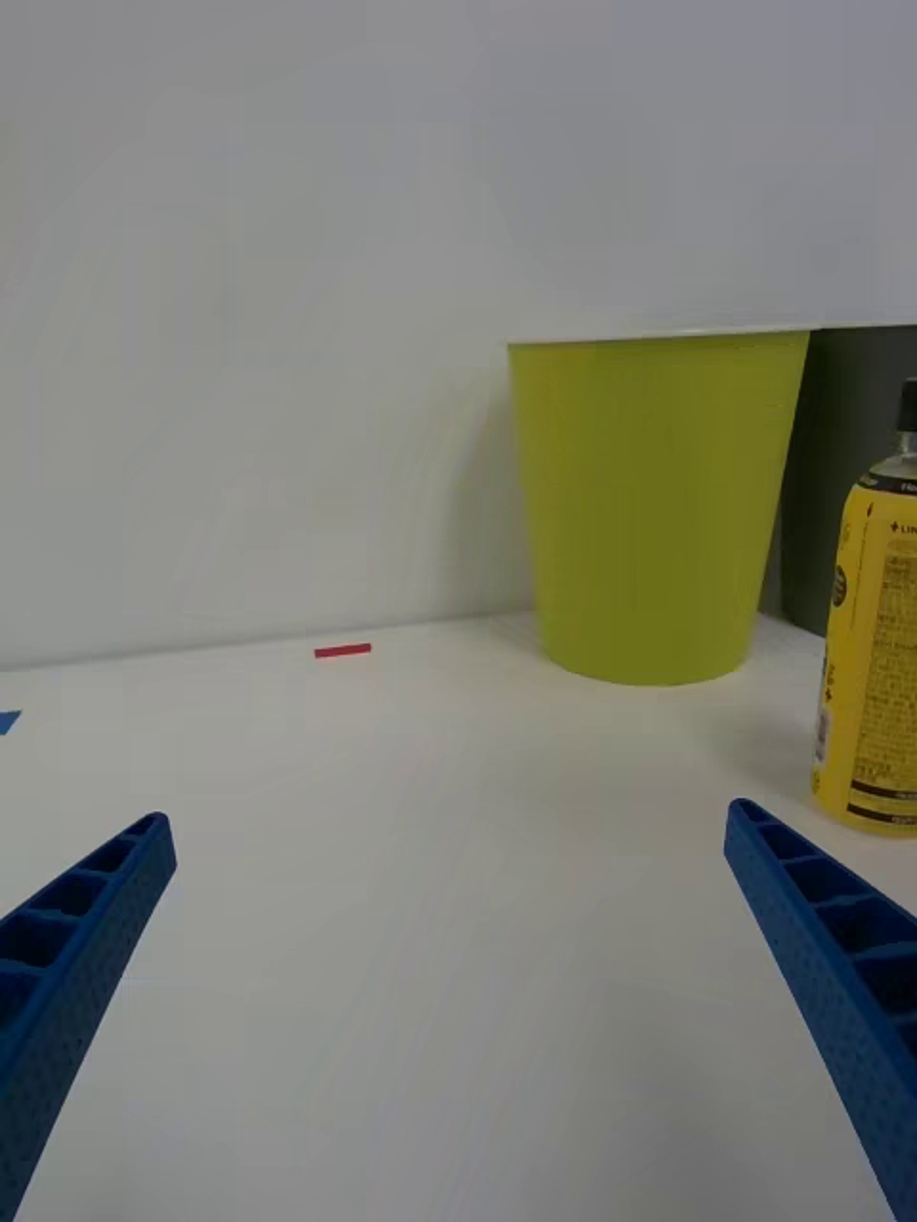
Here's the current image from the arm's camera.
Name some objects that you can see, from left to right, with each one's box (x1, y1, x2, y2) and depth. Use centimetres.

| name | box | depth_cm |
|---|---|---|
| lime green bucket | [510, 332, 808, 684] | 45.8 |
| dark gray bin | [781, 327, 917, 636] | 50.8 |
| yellow bottle | [812, 380, 917, 834] | 34.6 |

